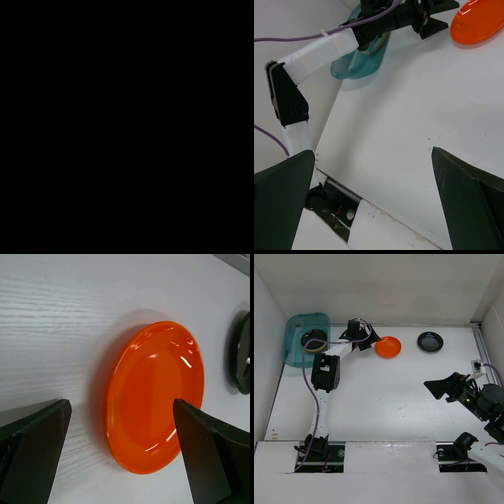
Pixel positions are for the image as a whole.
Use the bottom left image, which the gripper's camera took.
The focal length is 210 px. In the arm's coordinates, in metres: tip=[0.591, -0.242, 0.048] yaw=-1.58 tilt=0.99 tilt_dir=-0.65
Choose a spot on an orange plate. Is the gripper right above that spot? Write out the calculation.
Orange plate: pixel (154, 395)
Where the gripper would land: (106, 398)
Gap right in the picture: about 0.066 m
Gap up in the picture: about -0.009 m
Picture right, in the arm's axes = (cos(yaw), sin(yaw)) = (cos(-1.58), sin(-1.58)) = (-0.009, -1.000)
Picture up, in the arm's axes = (-sin(yaw), cos(yaw)) = (1.000, -0.009)
Move = gap right * picture right + gap up * picture up = 0.066 * (-0.009, -1.000) + (-0.009) * (1.000, -0.009) = (-0.010, -0.066) m
Target = tip + move = (0.591, -0.242) + (-0.010, -0.066) = (0.581, -0.308) m
Length of the move = sqrt((-0.010)^2 + (-0.066)^2) = 0.067 m
Lined up (within 0.02 m)? 0.067 >= 0.02, so no
